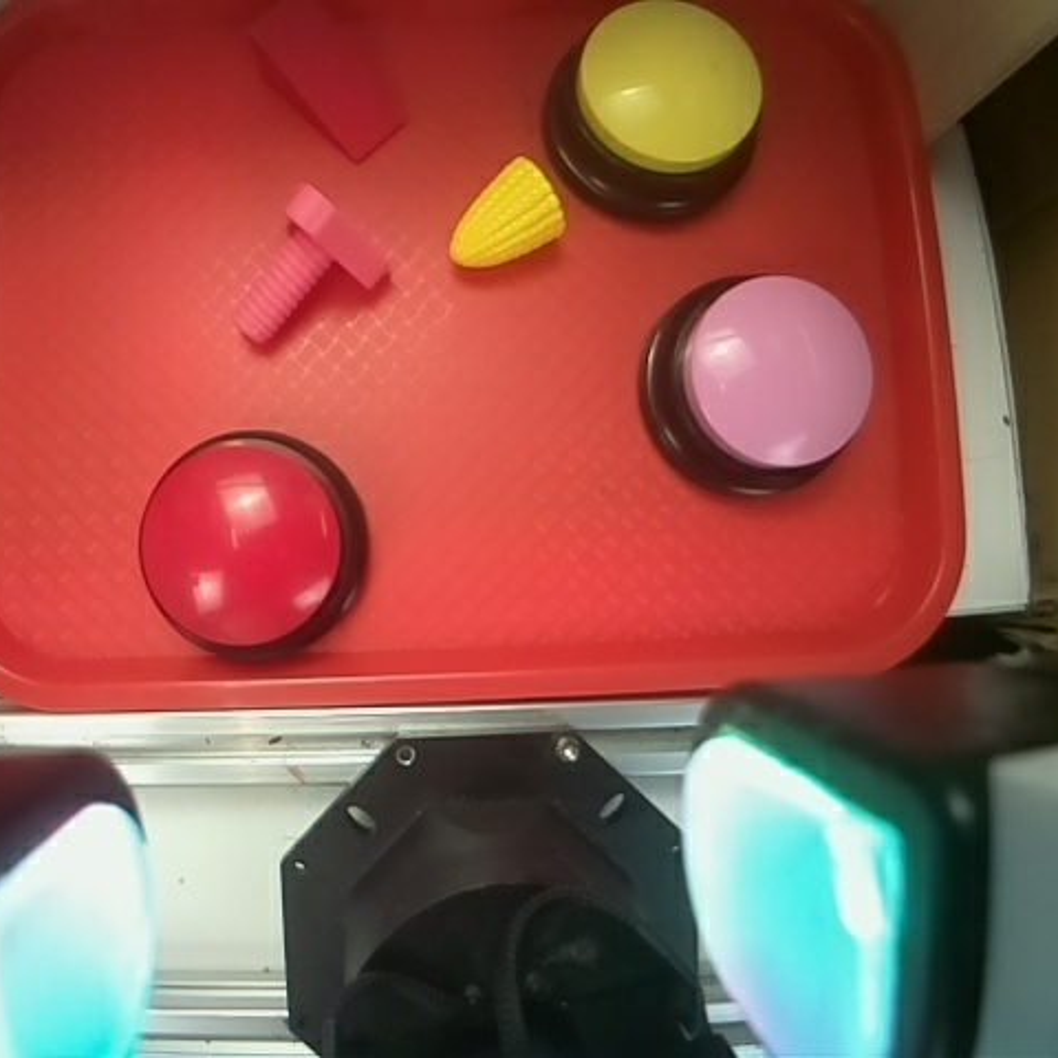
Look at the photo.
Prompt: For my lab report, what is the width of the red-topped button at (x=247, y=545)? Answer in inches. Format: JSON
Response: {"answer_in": 3.2}

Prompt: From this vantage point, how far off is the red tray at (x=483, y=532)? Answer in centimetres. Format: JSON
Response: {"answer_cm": 28.9}

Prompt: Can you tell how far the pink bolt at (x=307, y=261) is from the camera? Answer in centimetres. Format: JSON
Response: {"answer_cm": 26.7}

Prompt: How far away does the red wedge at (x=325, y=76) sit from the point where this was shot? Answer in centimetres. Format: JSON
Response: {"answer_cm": 28.6}

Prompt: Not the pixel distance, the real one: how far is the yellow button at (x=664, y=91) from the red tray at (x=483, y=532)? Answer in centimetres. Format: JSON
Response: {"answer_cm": 18.1}

